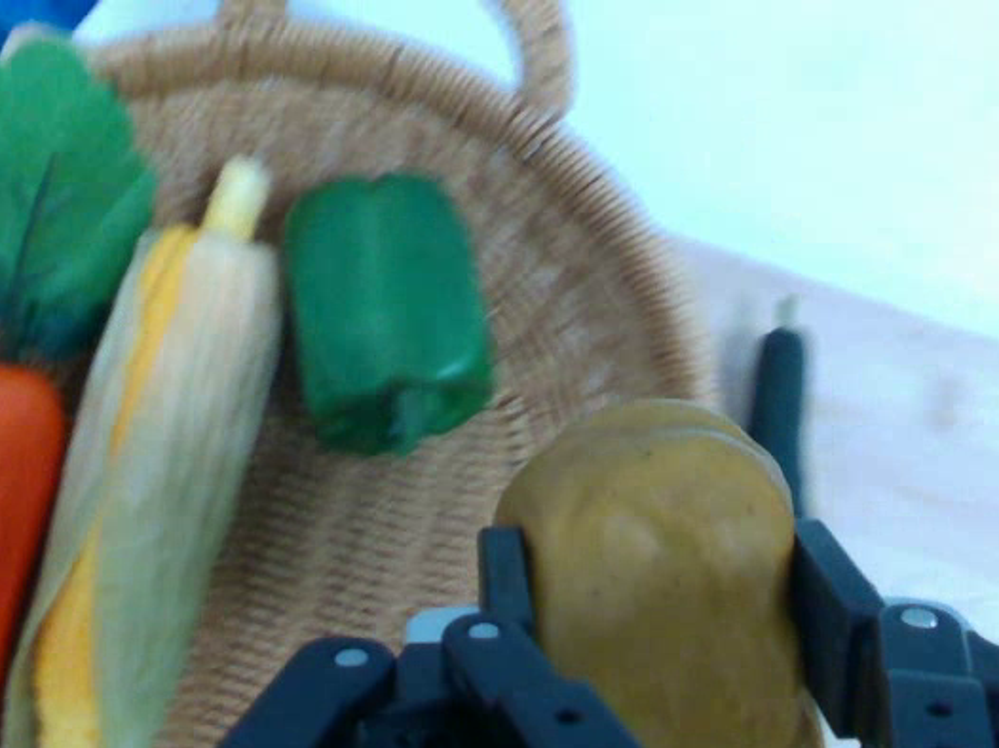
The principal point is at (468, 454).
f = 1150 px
In the camera's frame, with x forward, y right, z down, what is the (x, y, z) position of the brownish-yellow potato in mm?
Answer:
(172, 30, 21)
What are the coordinates, in mm, of the green pepper in a camera-centered frame with axes x forward, y right, z down?
Answer:
(351, -24, -42)
Where would the long cucumber be in the camera's coordinate system (x forward, y right, z down)? Give x, y, z in mm.
Answer:
(411, 110, -22)
Estimate where the corn cob is relative to the camera in 3D, returning x, y, z in mm with axes x forward, y right, z down.
Answer:
(346, -94, 18)
